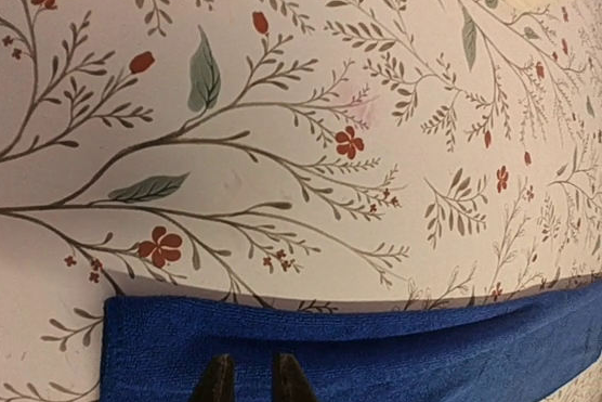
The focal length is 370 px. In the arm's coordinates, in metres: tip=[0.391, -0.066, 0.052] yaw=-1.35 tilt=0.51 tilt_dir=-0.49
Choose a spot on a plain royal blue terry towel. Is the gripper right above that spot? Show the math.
Plain royal blue terry towel: pixel (432, 377)
Spot straight below the gripper: (210, 305)
Gap right in the image ≈ 0.137 m
Gap up in the image ≈ -0.077 m
Image right, in the arm's axes = (cos(yaw), sin(yaw)) = (cos(-1.35), sin(-1.35)) = (0.219, -0.976)
Image up, in the arm's axes = (-sin(yaw), cos(yaw)) = (0.976, 0.219)
Move = gap right * image right + gap up * image up = 0.137 * (0.219, -0.976) + (-0.077) * (0.976, 0.219) = (-0.045, -0.151) m
Target = tip + move = (0.391, -0.066) + (-0.045, -0.151) = (0.346, -0.217) m
Length of the move = sqrt((-0.045)^2 + (-0.151)^2) = 0.158 m
Lined up (within 0.02 m)? 0.158 >= 0.02, so no
